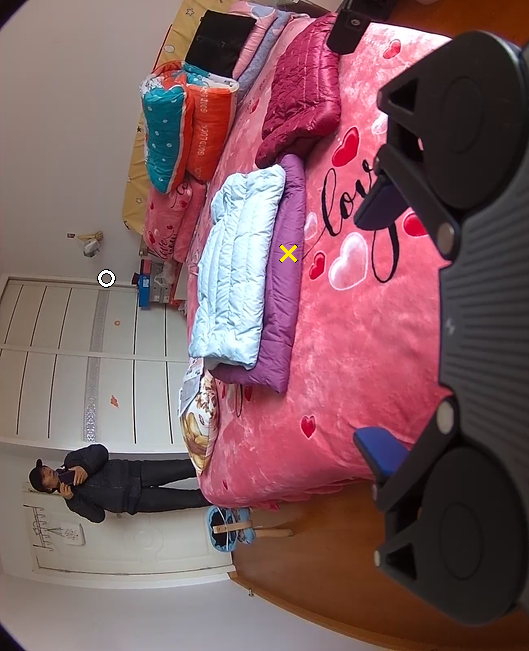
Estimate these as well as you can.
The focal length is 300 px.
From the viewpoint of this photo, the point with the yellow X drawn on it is 54.7 cm away.
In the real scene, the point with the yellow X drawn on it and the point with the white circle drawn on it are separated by 250.9 cm, point to point.
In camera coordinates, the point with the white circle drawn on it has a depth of 241.1 cm.
